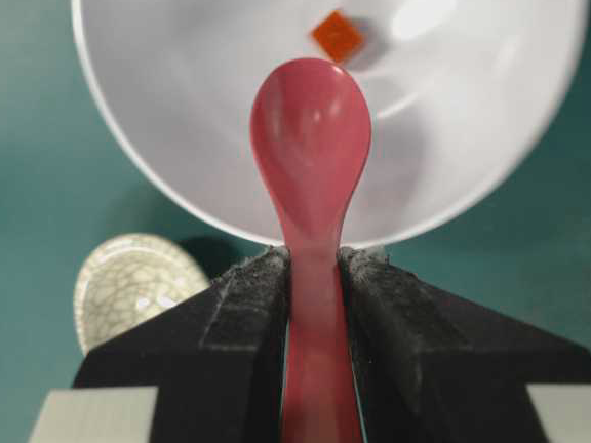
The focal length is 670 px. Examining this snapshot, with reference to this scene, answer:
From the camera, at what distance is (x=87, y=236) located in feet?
0.995

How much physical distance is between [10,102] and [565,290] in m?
0.251

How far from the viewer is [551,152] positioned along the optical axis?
25.5cm

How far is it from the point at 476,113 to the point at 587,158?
0.211ft

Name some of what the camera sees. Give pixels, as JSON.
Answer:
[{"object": "spoon", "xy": [310, 152]}]

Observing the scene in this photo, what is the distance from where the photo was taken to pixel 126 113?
0.736 ft

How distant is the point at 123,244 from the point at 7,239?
7.9cm

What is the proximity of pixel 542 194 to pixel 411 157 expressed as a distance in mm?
64

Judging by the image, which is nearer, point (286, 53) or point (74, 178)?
point (286, 53)

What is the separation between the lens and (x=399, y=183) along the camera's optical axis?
0.736ft

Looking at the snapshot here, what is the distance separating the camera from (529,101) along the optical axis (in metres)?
0.195

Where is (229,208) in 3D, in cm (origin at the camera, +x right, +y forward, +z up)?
(-2.2, 22.3, 0.4)

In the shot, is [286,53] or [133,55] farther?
[286,53]

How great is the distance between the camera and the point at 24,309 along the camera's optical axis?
31.8 cm

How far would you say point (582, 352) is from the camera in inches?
3.35

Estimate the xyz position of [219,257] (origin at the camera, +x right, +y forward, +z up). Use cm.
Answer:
(-3.3, 29.1, -1.6)

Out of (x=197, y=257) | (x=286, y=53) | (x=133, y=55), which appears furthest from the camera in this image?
(x=197, y=257)

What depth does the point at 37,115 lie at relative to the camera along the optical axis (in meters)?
0.298
